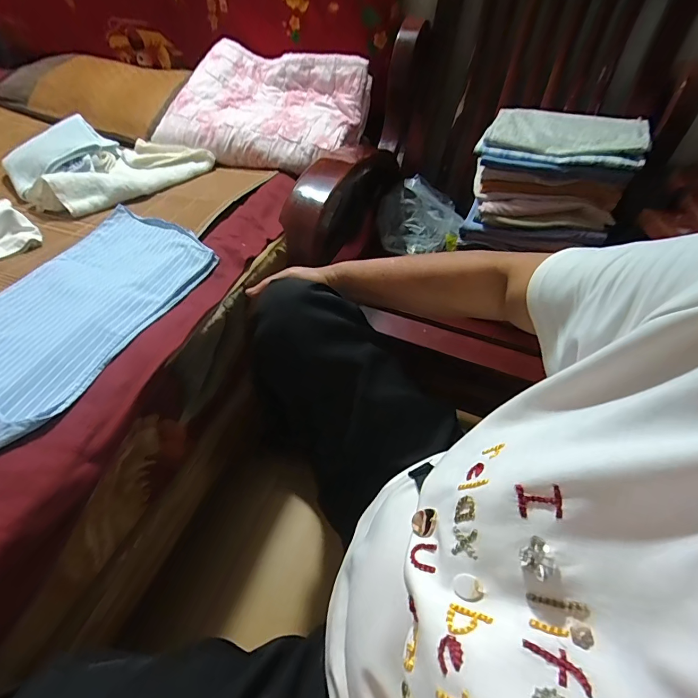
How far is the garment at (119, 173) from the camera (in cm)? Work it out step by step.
Edge pixels: (30, 206), (204, 149)
Physical span ~ 38.9 cm
Span in pixels = sqrt((204 - 30)**2 + (206 - 149)**2) = 183 px
Focal length ~ 400 px
Distance = focal length * physical span / span in pixels = 400 * 38.9 / 183 = 85.0 cm
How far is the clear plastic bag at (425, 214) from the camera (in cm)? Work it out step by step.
Edge pixels: (376, 219), (463, 219)
Physical span ~ 21.4 cm
Span in pixels = 463 - 376 = 87 px
Distance = focal length * physical span / span in pixels = 400 * 21.4 / 87 = 98.4 cm
